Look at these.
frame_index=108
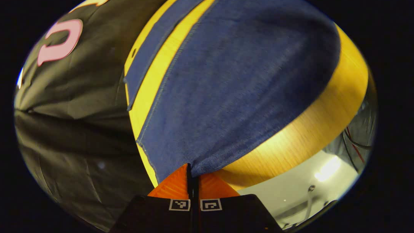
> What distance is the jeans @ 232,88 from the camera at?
Its depth is about 11.2 centimetres.
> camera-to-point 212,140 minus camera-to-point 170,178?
Depth difference is 2.5 centimetres.
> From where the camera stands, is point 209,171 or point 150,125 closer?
Pretty sure it's point 209,171.
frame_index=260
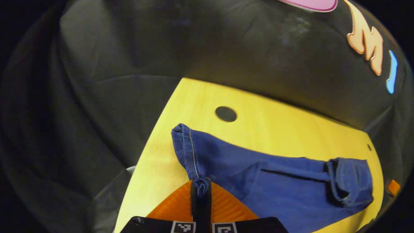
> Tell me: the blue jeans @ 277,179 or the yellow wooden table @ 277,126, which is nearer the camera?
That would be the blue jeans.
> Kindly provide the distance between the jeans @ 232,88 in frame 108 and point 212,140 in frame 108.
Around 6.3 centimetres, point to point.
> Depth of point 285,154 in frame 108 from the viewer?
I'd say 8.4 centimetres.
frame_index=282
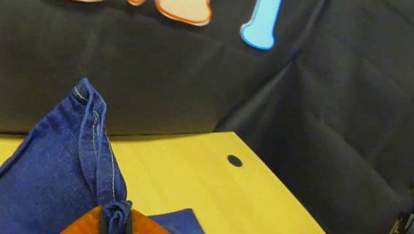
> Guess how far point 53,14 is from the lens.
About 24.4 centimetres.
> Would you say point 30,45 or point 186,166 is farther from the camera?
It would be point 186,166.
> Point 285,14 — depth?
59.9 centimetres.
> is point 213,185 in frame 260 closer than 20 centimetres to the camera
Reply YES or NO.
YES
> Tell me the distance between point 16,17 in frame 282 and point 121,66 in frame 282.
Somewhere around 20.8 centimetres.
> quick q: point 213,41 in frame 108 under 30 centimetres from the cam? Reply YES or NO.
YES
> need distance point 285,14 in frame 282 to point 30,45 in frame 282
Somewhere around 63.6 centimetres.
